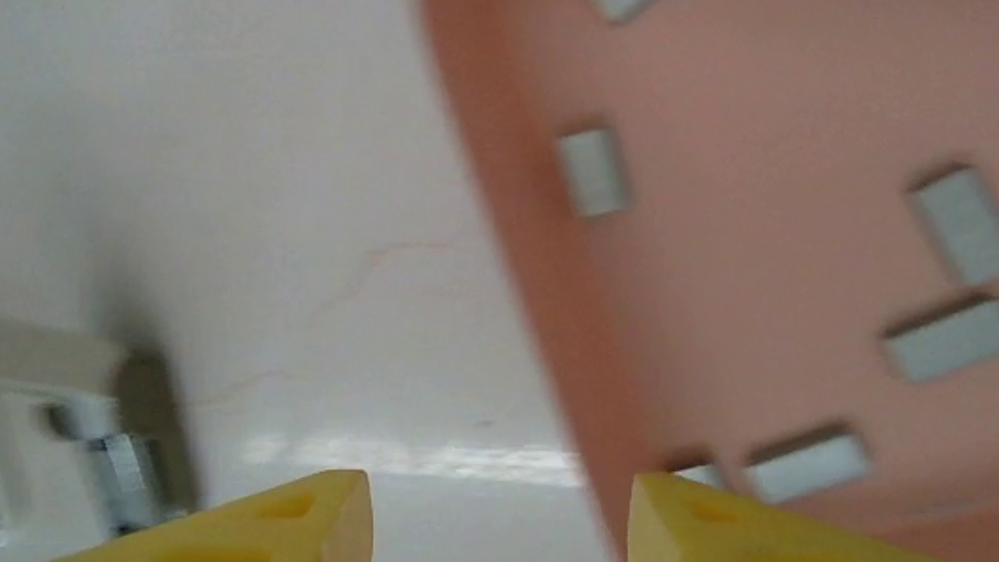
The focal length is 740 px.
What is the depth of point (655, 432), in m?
0.196
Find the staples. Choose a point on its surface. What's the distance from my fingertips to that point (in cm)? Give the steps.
Where the fingertips would meet: pixel (500, 504), depth ≈ 9.4 cm
Staples: pixel (966, 225), depth ≈ 16.7 cm
Forward = object depth − fingertip depth = 16.7 − 9.4 = 7.3 cm
Right of the fingertips ≈ 10.7 cm
Down from the fingertips ≈ -3.7 cm
Straight-line distance = √(forward² + right² + down²) = √(7.3² + 10.7² + (-3.7)²) = 13.5 cm
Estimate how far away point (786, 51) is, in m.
0.168
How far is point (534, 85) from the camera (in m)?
0.182
